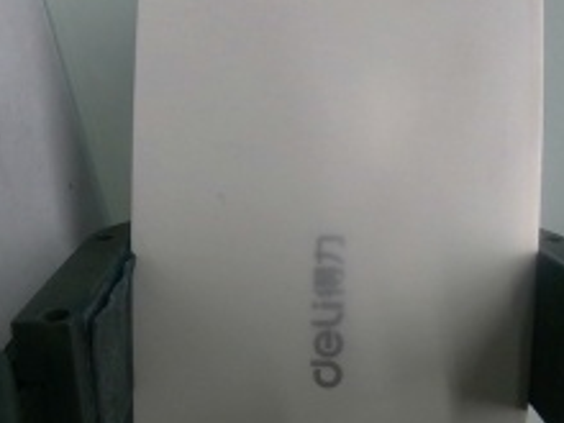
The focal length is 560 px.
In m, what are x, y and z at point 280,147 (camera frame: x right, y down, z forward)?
(0.000, -0.010, 0.087)

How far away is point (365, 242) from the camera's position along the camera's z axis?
0.09m

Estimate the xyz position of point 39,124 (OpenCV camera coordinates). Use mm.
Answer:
(-46, -17, 107)

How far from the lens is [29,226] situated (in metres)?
0.10

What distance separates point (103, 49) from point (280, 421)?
0.08m

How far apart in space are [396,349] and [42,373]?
0.05 meters

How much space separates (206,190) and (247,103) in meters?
0.01

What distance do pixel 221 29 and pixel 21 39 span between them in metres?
0.05

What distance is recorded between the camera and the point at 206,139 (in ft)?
0.29

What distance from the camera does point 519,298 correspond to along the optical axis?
0.09 m

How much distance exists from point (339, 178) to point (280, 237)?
1.3cm

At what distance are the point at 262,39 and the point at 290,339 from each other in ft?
0.15

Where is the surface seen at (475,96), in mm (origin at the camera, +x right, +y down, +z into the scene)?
(30, -18, 87)

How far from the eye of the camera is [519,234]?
8.7cm

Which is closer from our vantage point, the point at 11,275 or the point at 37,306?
the point at 37,306

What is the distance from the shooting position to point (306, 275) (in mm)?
87

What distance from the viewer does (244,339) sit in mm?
87

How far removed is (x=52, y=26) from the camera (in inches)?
4.50

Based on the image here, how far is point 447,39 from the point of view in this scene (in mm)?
88
